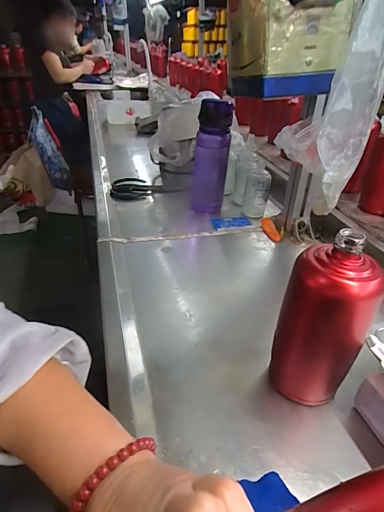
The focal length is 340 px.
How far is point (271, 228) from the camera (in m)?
0.73
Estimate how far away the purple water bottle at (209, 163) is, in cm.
71.4
